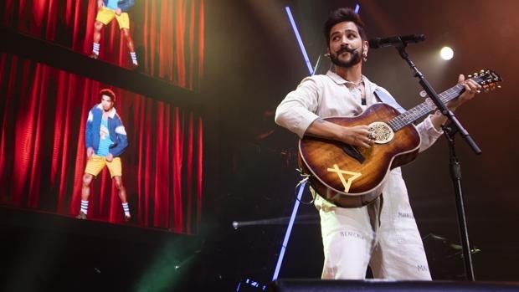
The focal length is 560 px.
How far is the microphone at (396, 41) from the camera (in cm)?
310.9
